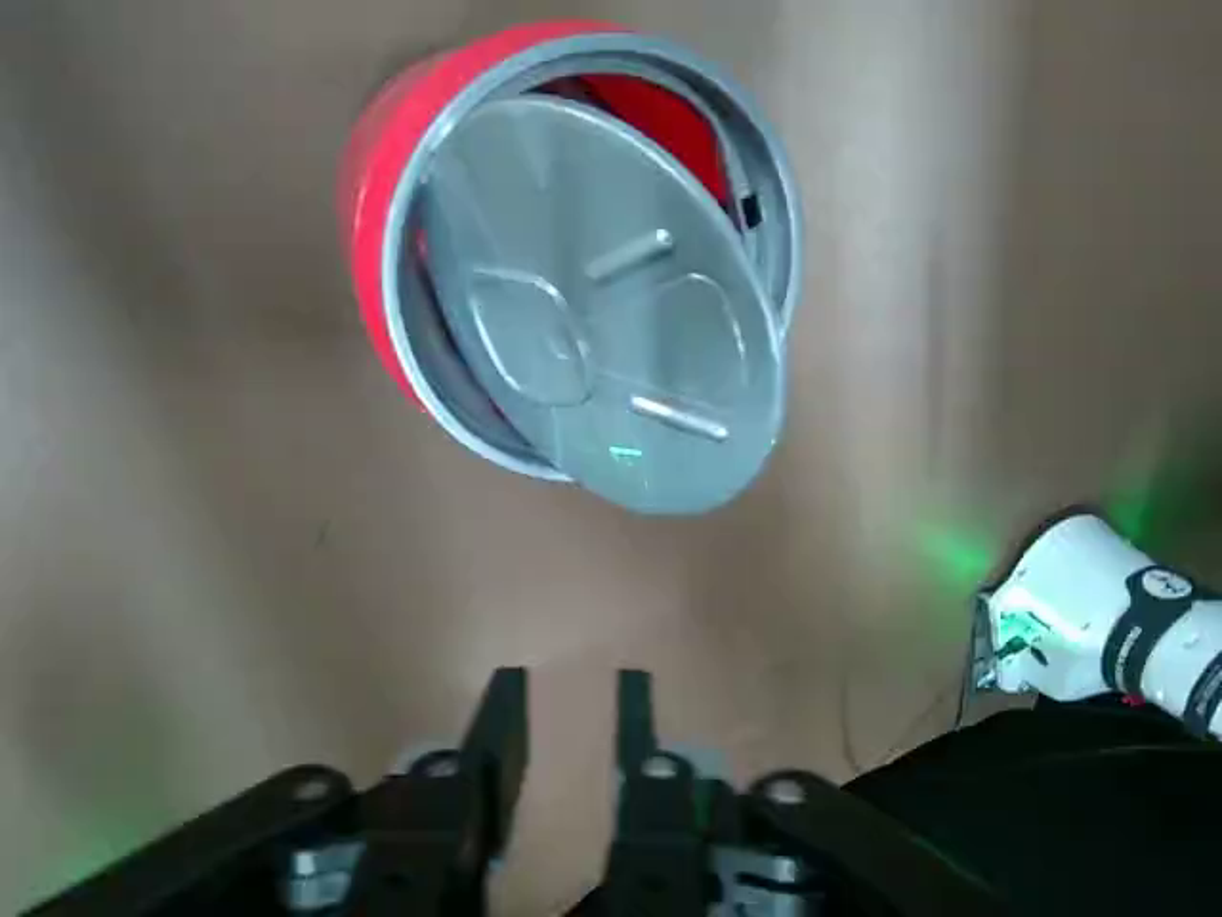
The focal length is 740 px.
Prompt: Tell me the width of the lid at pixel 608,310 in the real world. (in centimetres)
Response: Close to 15.2 centimetres.

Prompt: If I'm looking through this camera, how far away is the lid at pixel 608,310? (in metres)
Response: That's 0.255 metres.

